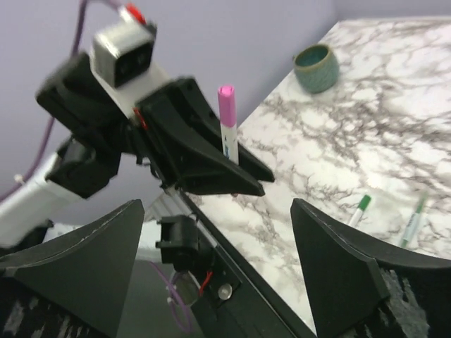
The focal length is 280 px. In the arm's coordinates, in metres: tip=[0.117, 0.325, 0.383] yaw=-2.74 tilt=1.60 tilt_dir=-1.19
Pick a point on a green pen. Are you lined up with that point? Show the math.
Green pen: pixel (414, 222)
Going straight down, the gripper lands at: (356, 335)
Error right in the image: about 0.133 m
Error up in the image: about 0.138 m
Image right, in the arm's axes = (cos(yaw), sin(yaw)) = (cos(-2.74), sin(-2.74)) = (-0.920, -0.391)
Image up, in the arm's axes = (-sin(yaw), cos(yaw)) = (0.391, -0.920)
Move = error right * image right + error up * image up = 0.133 * (-0.920, -0.391) + 0.138 * (0.391, -0.920) = (-0.068, -0.179) m
Goal = tip + move = (0.117, 0.325) + (-0.068, -0.179) = (0.049, 0.146) m
Distance to move = sqrt((-0.068)^2 + (-0.179)^2) = 0.191 m
Lined up (within 0.02 m)? 0.191 >= 0.02, so no
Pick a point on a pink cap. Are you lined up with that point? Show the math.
Pink cap: pixel (226, 93)
Going straight down, the gripper lands at: (356, 335)
Error right in the image: about 0.014 m (measured in the arm's xy plane; from this camera angle, the point appears left of the landing spot)
Error up in the image: about 0.086 m
Image right, in the arm's axes = (cos(yaw), sin(yaw)) = (cos(-2.74), sin(-2.74)) = (-0.920, -0.391)
Image up, in the arm's axes = (-sin(yaw), cos(yaw)) = (0.391, -0.920)
Move = error right * image right + error up * image up = 0.014 * (-0.920, -0.391) + 0.086 * (0.391, -0.920) = (0.021, -0.085) m
Goal = tip + move = (0.117, 0.325) + (0.021, -0.085) = (0.138, 0.240) m
Distance to move = sqrt(0.021^2 + (-0.085)^2) = 0.088 m
Lined up (within 0.02 m)? 0.088 >= 0.02, so no
